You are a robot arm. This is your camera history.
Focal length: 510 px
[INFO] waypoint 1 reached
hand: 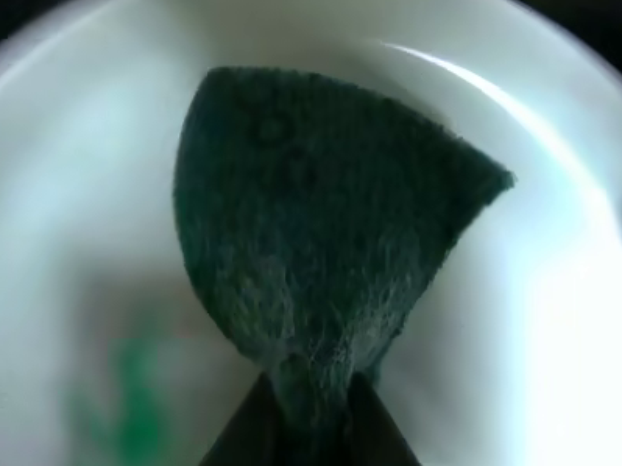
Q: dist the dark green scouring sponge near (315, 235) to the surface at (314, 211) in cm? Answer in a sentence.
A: I'd say 0.4 cm.
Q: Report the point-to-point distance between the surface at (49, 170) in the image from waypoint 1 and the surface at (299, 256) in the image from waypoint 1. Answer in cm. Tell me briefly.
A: Around 7.0 cm, point to point.
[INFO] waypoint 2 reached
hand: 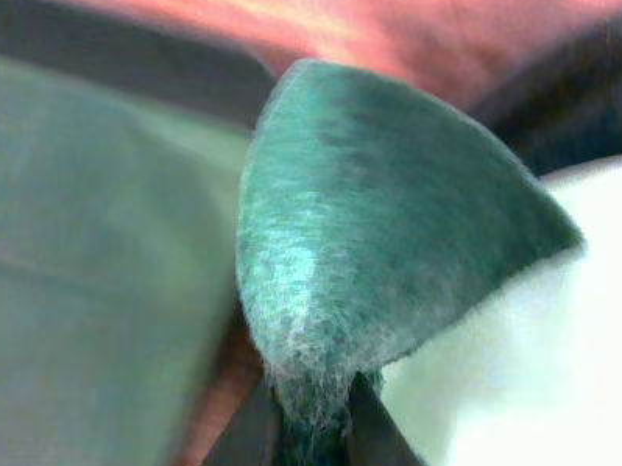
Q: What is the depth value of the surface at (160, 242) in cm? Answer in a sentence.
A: It's 15.7 cm away.
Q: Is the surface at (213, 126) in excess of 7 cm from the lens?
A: Yep.
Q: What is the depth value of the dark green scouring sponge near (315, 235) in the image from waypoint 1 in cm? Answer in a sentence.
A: The dark green scouring sponge near (315, 235) in the image from waypoint 1 sits about 7.9 cm away.
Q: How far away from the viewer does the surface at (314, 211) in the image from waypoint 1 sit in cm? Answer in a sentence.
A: I'd estimate 7.9 cm.
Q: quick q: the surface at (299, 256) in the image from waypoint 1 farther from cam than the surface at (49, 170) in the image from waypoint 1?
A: Nope.
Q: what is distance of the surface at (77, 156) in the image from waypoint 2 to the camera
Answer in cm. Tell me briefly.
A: Somewhere near 16.6 cm.
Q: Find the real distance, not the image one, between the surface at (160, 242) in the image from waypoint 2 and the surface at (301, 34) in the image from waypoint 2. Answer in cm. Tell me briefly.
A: Looks like 8.6 cm.
